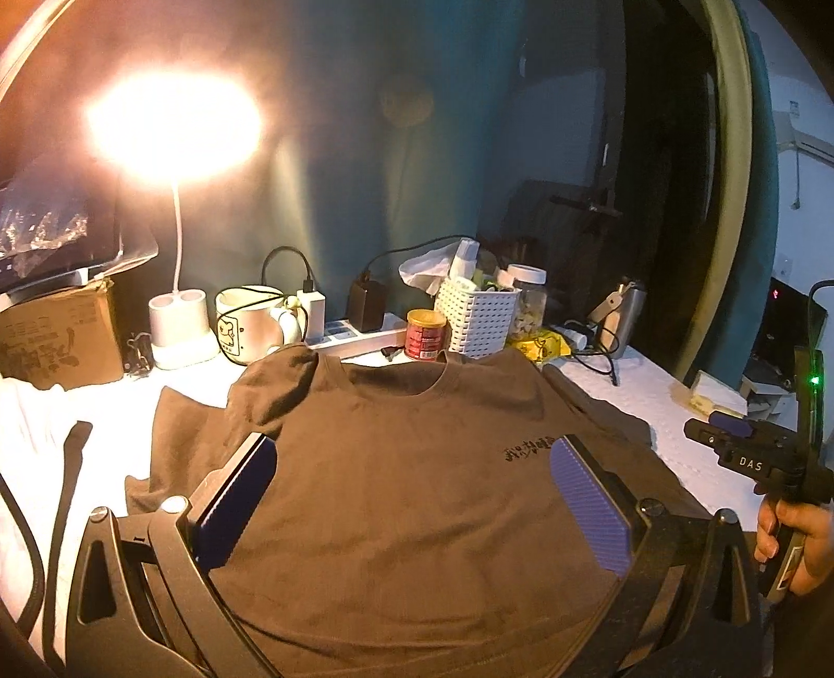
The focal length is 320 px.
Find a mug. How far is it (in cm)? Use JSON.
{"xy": [250, 324], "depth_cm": 36.4}
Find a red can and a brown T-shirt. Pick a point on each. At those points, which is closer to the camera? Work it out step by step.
Red can: at (425, 334), depth ~ 45.0 cm
Brown T-shirt: at (407, 470), depth ~ 27.4 cm
Comparison: 27.4 < 45.0
Answer: brown T-shirt
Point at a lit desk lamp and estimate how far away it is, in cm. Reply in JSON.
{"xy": [178, 324], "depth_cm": 35.3}
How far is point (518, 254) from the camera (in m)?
0.648
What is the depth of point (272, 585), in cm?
15.1
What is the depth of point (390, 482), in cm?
25.8
